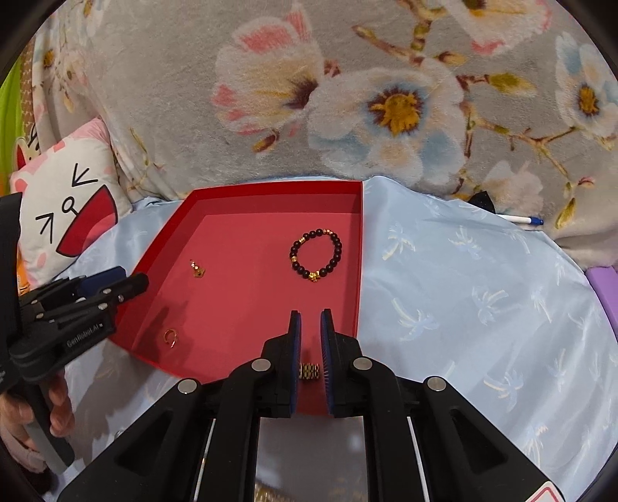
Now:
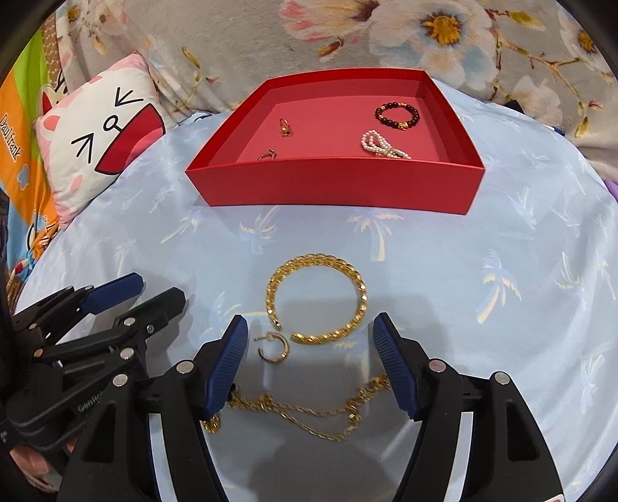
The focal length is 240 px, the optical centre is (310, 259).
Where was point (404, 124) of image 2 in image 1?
[316, 273]
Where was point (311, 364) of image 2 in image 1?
out of view
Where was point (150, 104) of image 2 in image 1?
[104, 186]
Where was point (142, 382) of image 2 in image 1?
on the gripper
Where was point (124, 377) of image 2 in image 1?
on the gripper
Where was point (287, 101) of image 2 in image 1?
[216, 214]
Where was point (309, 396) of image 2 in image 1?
out of view
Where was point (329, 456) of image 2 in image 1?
out of view
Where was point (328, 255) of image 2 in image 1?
hidden
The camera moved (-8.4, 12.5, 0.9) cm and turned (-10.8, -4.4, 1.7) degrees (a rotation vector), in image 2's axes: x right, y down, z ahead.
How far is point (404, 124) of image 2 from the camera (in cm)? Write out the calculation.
Same point in image 1: (316, 273)
Lens distortion: too large to triangulate
Depth ≈ 22.8 cm
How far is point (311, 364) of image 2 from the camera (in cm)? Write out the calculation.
Same point in image 1: out of view, so can't triangulate
Depth ≈ 11.7 cm
